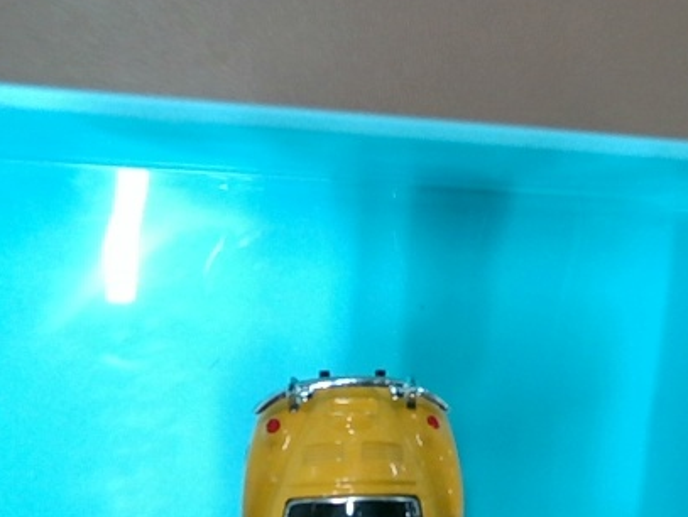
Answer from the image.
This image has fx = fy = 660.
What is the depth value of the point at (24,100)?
130 mm

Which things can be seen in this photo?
A yellow toy car, a bright blue bin and a plain brown surface beyond it are in view.

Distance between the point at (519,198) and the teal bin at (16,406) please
191 mm

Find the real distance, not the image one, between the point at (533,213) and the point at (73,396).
175 mm

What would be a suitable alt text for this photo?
A yellow toy car sits in a bright blue bin, seen from above.

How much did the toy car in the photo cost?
I can't tell from the photo what the toy car cost.

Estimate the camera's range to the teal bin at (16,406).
230 mm

